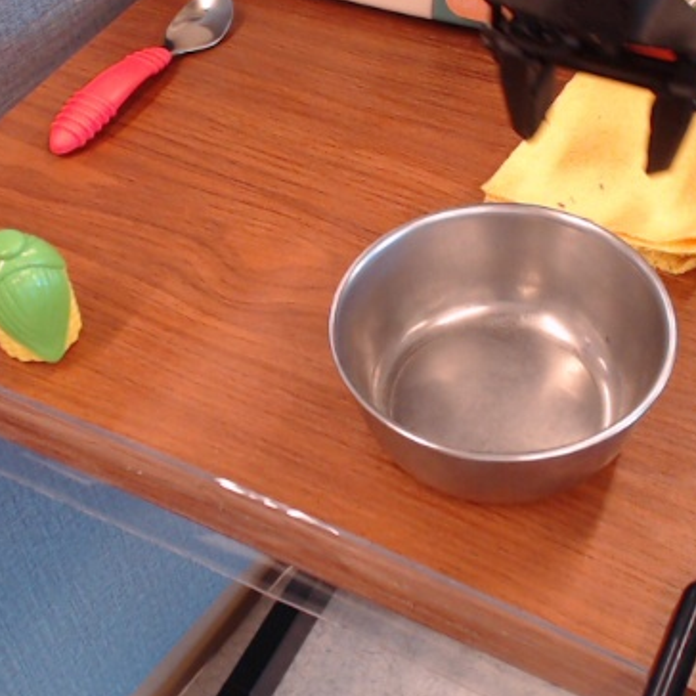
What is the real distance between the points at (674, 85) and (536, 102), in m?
0.068
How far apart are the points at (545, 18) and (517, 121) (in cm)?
5.6
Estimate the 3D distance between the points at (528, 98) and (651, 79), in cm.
5.0
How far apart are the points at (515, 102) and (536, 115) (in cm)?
1.8
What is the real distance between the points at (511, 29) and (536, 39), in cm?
1.1
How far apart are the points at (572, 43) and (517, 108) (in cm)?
3.8
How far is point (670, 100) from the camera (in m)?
0.437
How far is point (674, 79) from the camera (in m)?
0.437
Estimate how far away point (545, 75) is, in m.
0.483
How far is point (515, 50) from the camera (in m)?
0.451
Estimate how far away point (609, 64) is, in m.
0.449
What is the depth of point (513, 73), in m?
0.461
